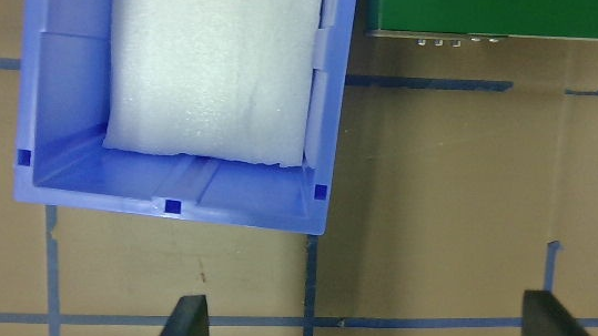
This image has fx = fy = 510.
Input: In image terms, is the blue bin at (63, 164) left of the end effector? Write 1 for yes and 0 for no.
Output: 1
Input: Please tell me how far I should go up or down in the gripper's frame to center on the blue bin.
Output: up by 0.3 cm
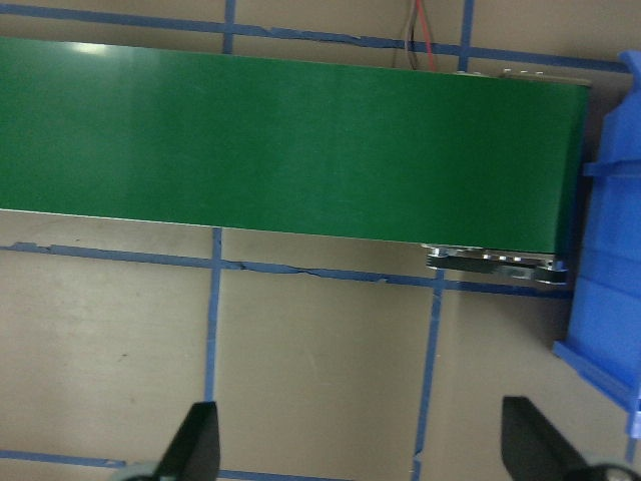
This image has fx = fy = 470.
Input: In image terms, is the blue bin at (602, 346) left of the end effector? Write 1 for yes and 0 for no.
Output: 0
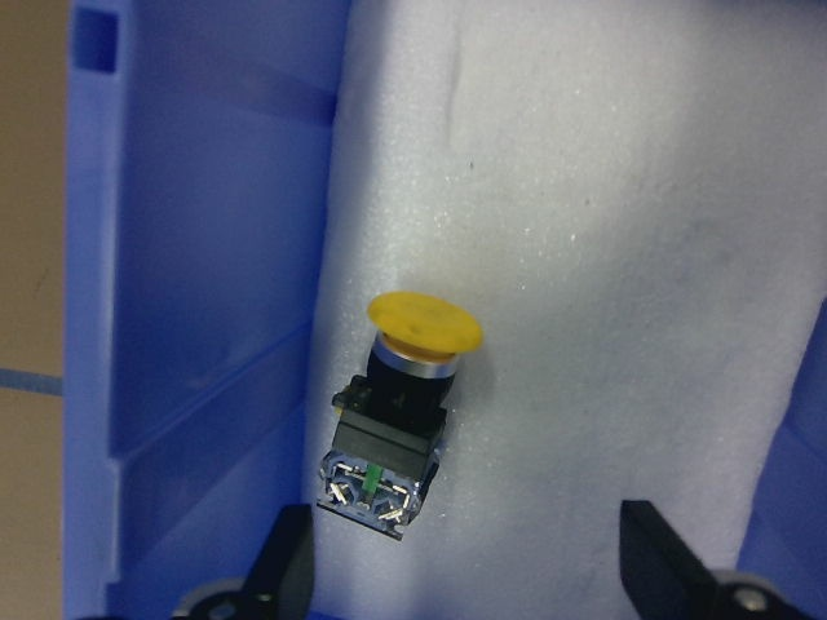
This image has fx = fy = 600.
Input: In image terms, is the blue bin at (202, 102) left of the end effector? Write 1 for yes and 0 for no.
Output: 1
